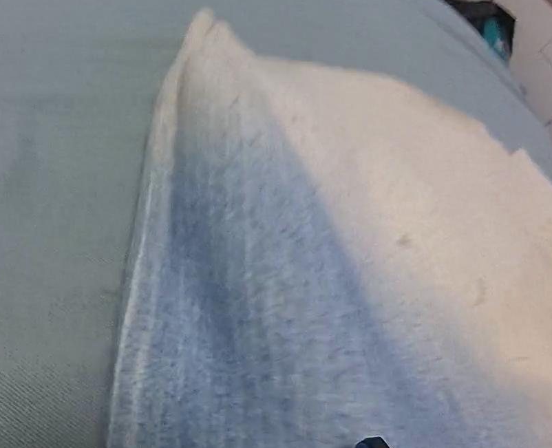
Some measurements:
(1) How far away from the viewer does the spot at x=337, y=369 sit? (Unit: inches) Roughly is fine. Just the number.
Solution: 6
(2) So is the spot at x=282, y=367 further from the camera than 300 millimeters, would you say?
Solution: no
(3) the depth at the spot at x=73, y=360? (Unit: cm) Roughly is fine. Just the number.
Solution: 16
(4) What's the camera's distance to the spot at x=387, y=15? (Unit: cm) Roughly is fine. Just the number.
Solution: 55
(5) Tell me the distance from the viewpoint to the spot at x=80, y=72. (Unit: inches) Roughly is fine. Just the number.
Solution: 10
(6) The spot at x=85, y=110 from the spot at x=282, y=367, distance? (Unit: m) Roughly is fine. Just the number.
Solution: 0.18
